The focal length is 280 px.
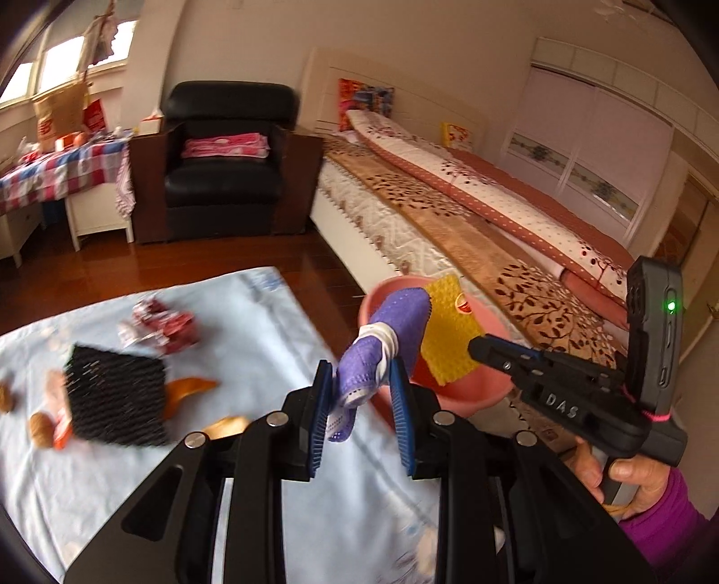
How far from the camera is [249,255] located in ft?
3.95

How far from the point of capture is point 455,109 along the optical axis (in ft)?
6.27

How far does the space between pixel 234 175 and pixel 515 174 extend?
2.83 meters

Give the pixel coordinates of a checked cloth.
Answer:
[58,170]

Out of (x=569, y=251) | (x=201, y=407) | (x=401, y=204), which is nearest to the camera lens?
(x=201, y=407)

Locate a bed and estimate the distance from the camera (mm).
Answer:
(449, 215), 800 mm

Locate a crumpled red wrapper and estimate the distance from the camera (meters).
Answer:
(161, 325), 0.227 meters

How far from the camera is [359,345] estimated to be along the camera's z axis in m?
0.12

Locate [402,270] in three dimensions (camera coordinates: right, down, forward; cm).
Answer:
(12.9, -7.9, 85.4)

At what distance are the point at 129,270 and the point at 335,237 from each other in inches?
38.37

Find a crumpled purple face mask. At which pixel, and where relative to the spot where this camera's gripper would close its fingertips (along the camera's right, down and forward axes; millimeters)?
(386, 332), offset (12, -18, -4)

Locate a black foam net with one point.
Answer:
[114, 397]

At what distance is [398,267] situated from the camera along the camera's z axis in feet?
2.86

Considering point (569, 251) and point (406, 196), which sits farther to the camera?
point (406, 196)

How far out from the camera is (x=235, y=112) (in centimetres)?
121.9

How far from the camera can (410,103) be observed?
1.70 metres

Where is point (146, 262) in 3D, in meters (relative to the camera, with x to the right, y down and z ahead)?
(-0.968, -0.152, 0.969)

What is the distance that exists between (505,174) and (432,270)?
1459 mm

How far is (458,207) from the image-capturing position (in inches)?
35.17

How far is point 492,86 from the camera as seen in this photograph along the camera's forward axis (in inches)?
74.87

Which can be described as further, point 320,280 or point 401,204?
point 320,280

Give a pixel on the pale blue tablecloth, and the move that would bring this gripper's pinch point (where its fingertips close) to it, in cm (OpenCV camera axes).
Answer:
(251, 323), offset (-12.5, -0.3, 17.0)

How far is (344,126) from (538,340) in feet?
5.39
